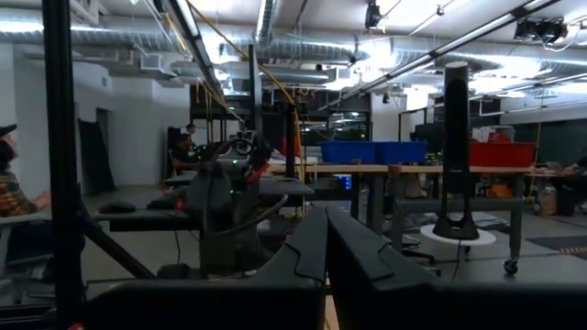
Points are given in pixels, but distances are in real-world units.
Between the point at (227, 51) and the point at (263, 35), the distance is 0.83 meters.
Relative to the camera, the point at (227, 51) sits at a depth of 4.52 meters.
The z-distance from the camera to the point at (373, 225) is 2.61 meters.
